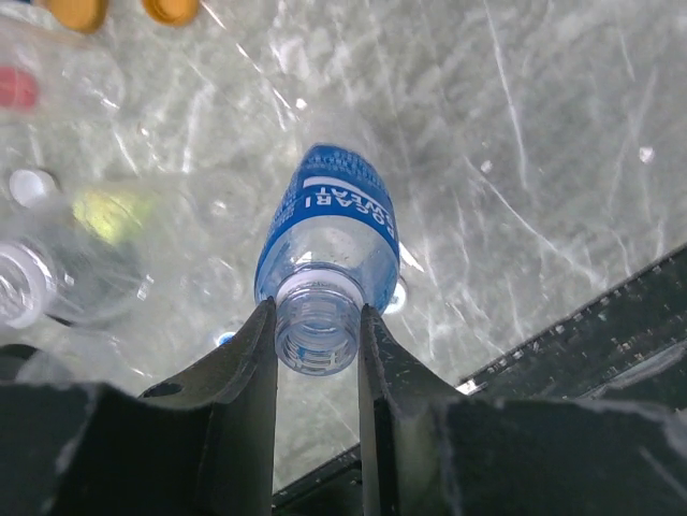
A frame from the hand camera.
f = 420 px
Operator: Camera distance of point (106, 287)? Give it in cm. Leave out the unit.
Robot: 18.8
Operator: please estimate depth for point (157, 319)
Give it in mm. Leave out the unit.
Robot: 378
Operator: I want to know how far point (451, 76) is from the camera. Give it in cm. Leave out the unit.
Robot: 28.9
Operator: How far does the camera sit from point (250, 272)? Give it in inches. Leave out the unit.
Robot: 13.9
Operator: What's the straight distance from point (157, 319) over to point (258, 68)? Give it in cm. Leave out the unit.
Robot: 23.2
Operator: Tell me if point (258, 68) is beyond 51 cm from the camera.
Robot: no
